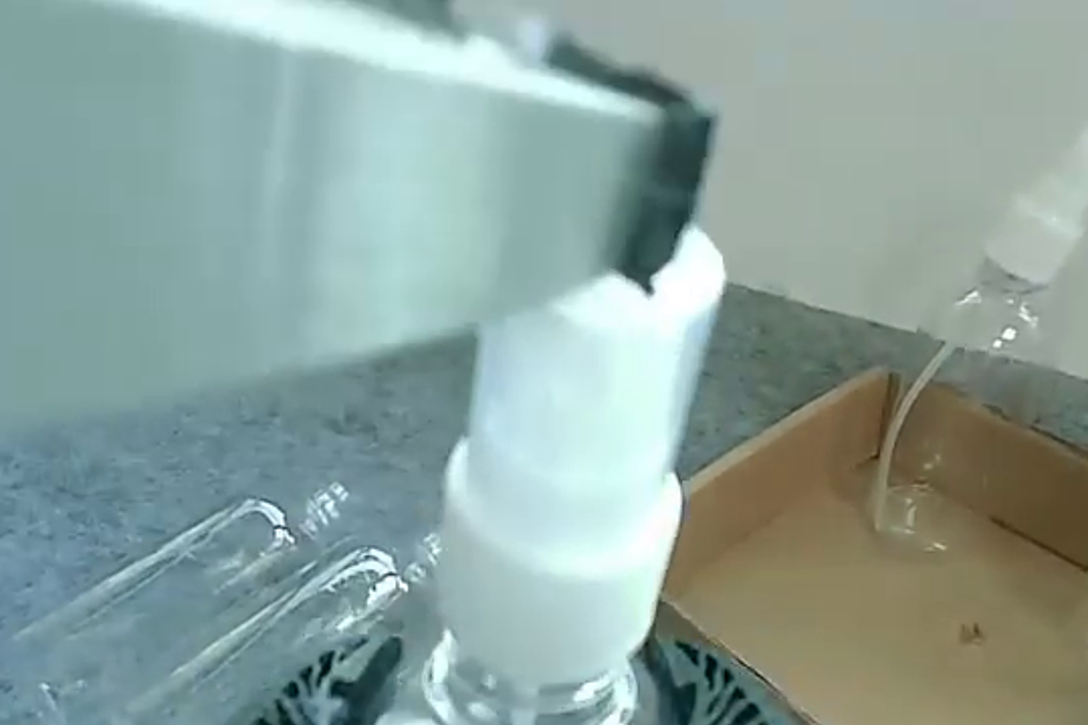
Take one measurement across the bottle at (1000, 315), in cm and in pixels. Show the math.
Real span ≈ 13.6 cm
Edges: (910, 547), (1062, 159)
Apparent span = √((1062 − 910)² + (547 − 159)²) = 417 px
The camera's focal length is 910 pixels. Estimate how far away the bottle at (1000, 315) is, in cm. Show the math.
Distance = focal length × real span ÷ apparent span = 910 × 13.6 ÷ 417 = 29.7 cm
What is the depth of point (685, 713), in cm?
10.6
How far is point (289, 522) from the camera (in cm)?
33.5
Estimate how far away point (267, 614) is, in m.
0.300
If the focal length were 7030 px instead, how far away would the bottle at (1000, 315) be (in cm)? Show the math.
Distance = focal length × real span ÷ apparent span = 7030 × 13.6 ÷ 417 = 229.3 cm
